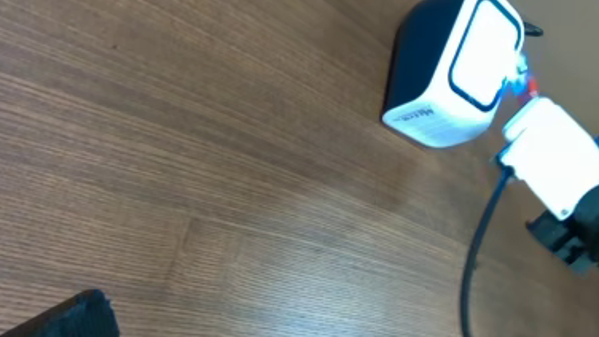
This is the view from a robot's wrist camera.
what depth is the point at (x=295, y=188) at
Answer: Approximately 0.369 metres.
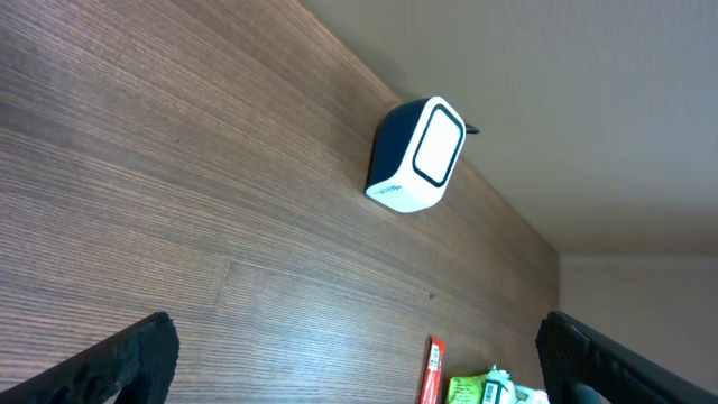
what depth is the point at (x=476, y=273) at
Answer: Approximately 0.624 metres.
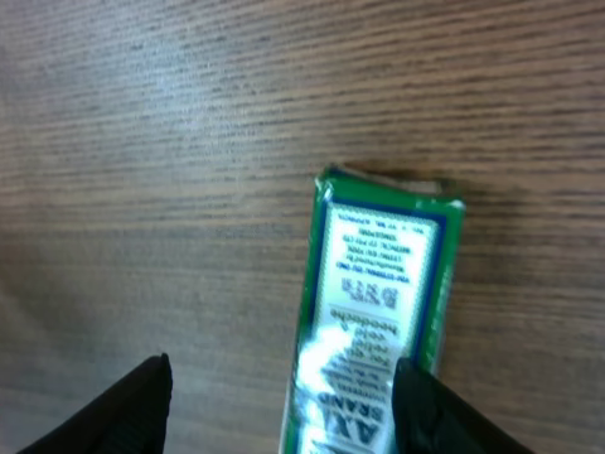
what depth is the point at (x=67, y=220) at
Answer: Approximately 0.154 metres.
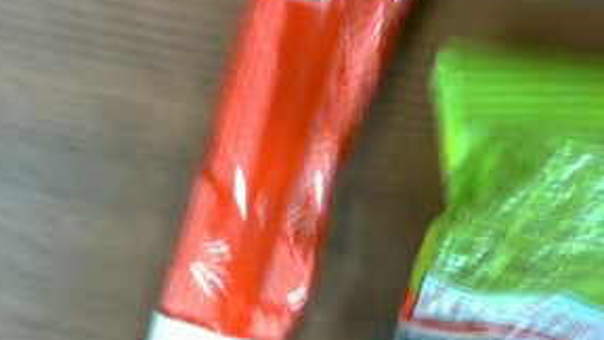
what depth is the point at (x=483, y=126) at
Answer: Approximately 0.115 metres.
